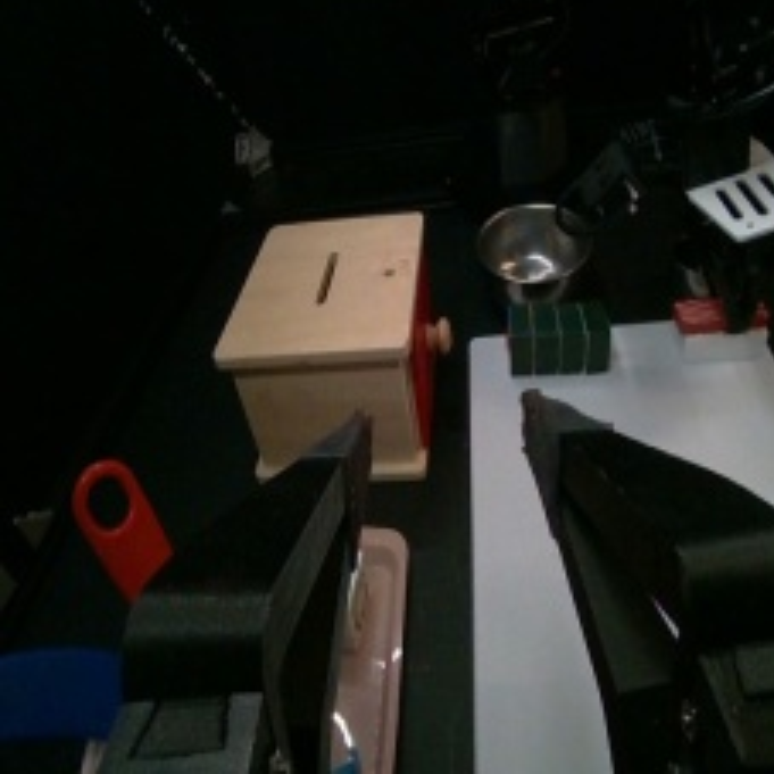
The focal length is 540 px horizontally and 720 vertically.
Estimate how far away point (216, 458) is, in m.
0.497
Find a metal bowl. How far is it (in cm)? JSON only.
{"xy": [530, 257], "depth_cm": 64.4}
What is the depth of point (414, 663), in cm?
36.0
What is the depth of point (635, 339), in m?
0.529
